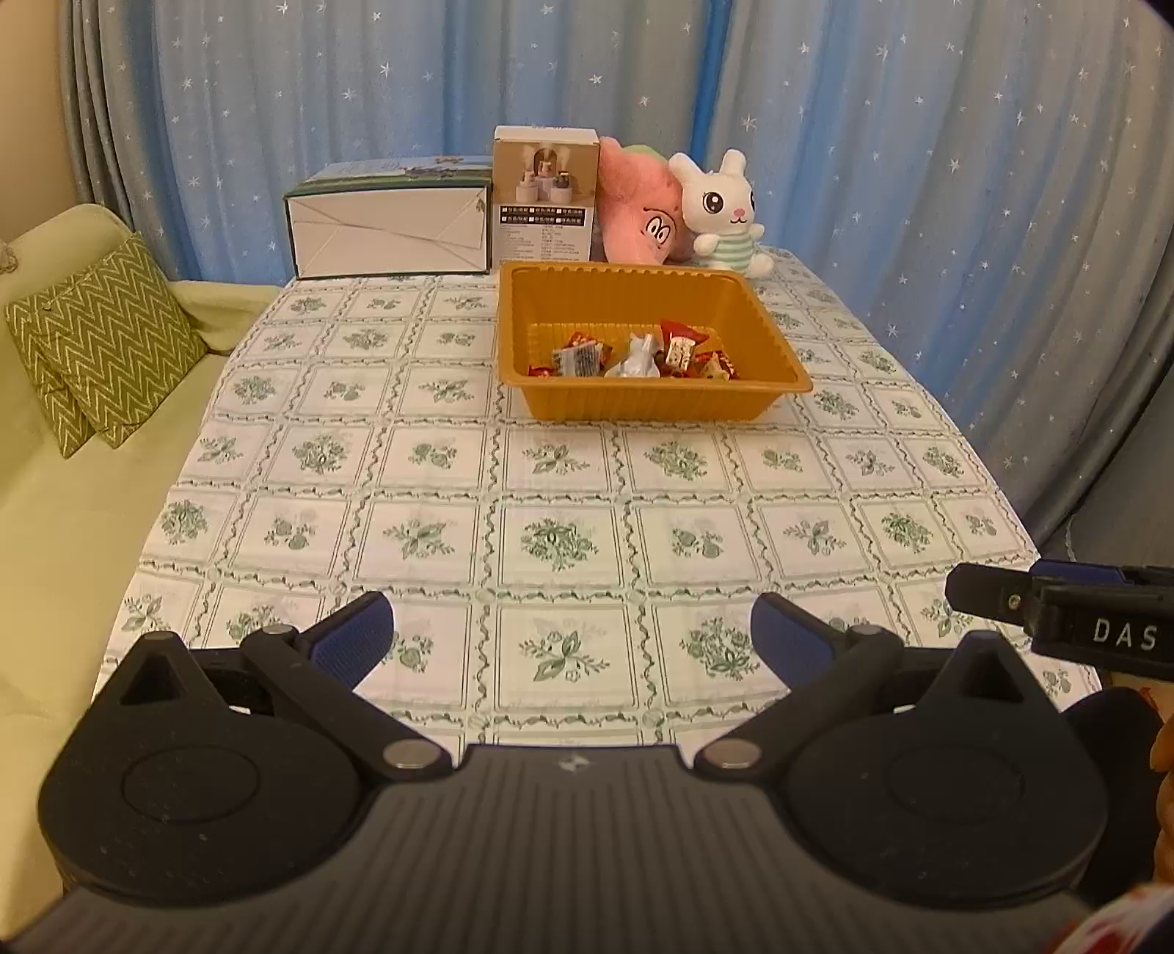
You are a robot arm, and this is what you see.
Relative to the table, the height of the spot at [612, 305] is 27 mm.
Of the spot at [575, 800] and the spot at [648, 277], the spot at [648, 277] is lower.
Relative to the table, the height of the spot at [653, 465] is 0 mm.
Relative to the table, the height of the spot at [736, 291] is 60 mm.
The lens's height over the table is 313 mm.
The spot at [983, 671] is 244 mm above the table.
